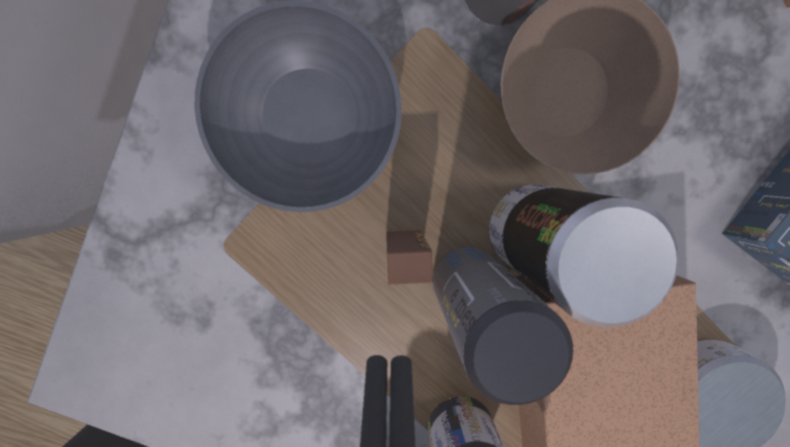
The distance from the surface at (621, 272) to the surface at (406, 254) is 11.2cm.
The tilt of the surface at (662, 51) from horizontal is 66°.
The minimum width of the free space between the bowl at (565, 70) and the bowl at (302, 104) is 6.3cm.
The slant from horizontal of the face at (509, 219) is 90°.
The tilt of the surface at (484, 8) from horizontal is 90°.
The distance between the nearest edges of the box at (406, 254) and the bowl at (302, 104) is 3.6cm.
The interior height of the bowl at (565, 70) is 3.7cm.
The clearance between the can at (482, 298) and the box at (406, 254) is 1.3cm.
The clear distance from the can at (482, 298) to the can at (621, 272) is 0.4cm.
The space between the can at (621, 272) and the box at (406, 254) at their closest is 5.2cm.
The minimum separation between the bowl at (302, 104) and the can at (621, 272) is 8.8cm.
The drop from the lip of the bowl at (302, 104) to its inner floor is 3.8cm.
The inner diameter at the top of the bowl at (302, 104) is 12.4cm.
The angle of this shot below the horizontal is 81°.
